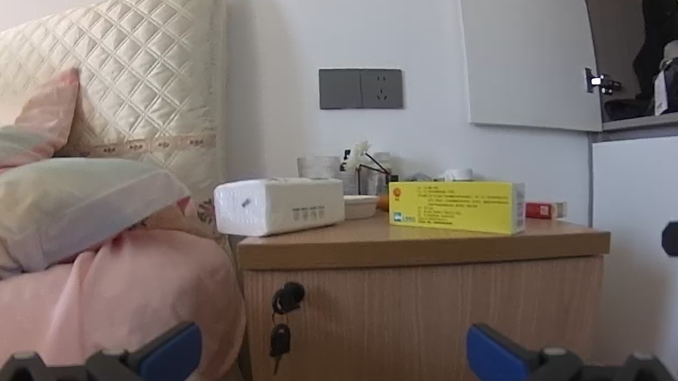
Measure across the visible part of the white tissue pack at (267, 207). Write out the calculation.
Real size ~ 15.9 cm
Endpoints: (215, 211), (344, 202)
Size in pixels = sqrt((344 - 215)**2 + (211 - 202)**2) = 129 px
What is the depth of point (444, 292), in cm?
39.9
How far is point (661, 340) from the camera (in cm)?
60.1
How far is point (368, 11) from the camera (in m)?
0.789
